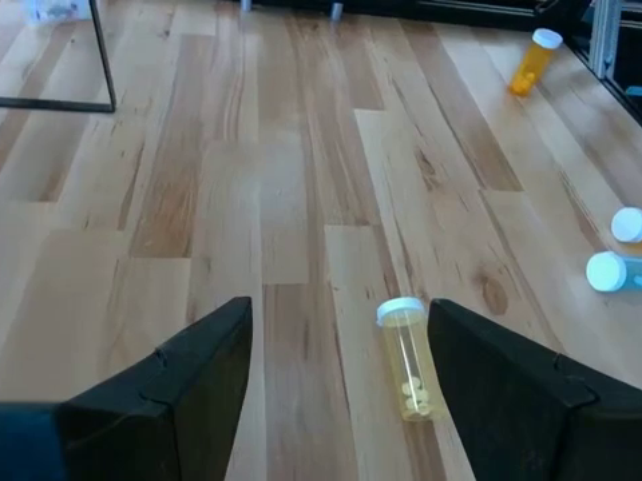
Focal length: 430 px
Prompt: Does a forward translation of 10 cm carry the gripper's fingertips past the point level with the white cap at column 605, row 267? Format: JSON
Response: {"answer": false}

Prompt: Looking at the picture, is the white cap at column 605, row 267 down or up from the yellow bottle at column 545, row 38? Just say which. Format: JSON
Response: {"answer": "down"}

Prompt: Is the robot's gripper left of the yellow bottle at column 545, row 38 in this frame? Format: JSON
Response: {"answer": true}

Prompt: Looking at this image, if the gripper moves 20 cm forward, will the fingertips travel beyond the yellow bottle at column 545, row 38? Format: JSON
Response: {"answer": false}

